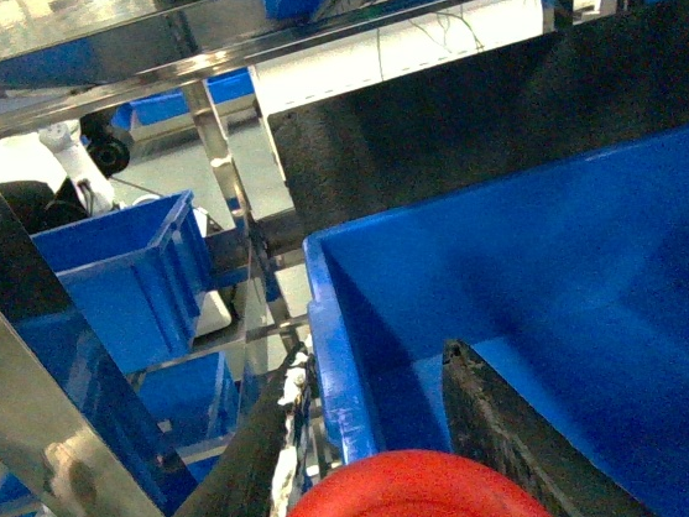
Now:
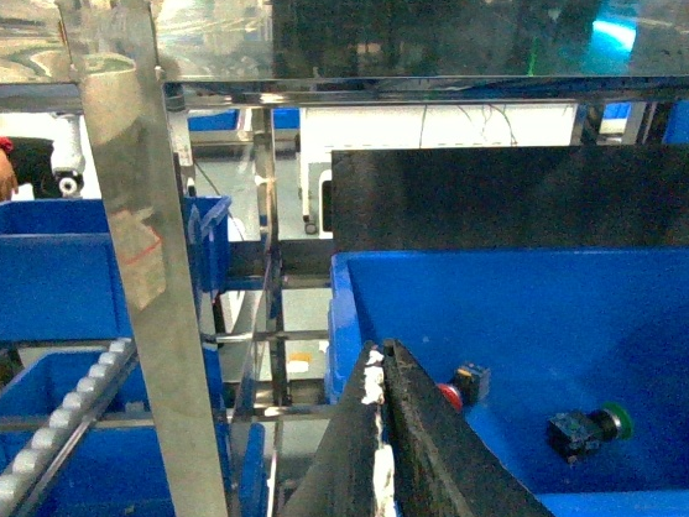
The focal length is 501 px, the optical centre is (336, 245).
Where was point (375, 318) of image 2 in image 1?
[372, 299]
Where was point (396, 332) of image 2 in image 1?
[401, 304]
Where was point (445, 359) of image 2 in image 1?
[464, 318]
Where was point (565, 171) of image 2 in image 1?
[552, 64]
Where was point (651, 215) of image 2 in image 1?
[665, 91]
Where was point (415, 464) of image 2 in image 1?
on the gripper
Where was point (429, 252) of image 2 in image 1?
[415, 205]
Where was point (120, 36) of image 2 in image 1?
out of view
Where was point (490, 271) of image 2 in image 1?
[491, 208]
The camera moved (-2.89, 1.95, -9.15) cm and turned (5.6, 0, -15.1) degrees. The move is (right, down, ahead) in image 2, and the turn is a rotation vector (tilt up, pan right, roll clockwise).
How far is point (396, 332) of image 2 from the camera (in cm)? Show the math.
In image 1: (401, 304)
Lens distortion: small
Corrected for the turn = (401, 304) rotated by (-5.6, 0, 15.1) degrees = (378, 369)
Disparity in y = 369 - 332 = 37 px
Pixels from centre = 369 - 245 = 124 px
Depth = (focal length * move down - pixels from centre * move ahead) / disparity = (501 * 1.95 - 124 * (-9.15)) / 37 = (976.95 - (-1134.6)) / 37 = 2111.55 / 37 = 57.1 cm
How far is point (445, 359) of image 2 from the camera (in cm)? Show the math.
In image 1: (464, 318)
Lens distortion: small
Corrected for the turn = (464, 318) rotated by (-5.6, 0, 15.1) degrees = (436, 400)
Disparity in y = 400 - 359 = 41 px
Pixels from centre = 400 - 245 = 155 px
Depth = (focal length * move down - pixels from centre * move ahead) / disparity = (501 * 1.95 - 155 * (-9.15)) / 41 = (976.95 - (-1418.25)) / 41 = 2395.2 / 41 = 58.4 cm
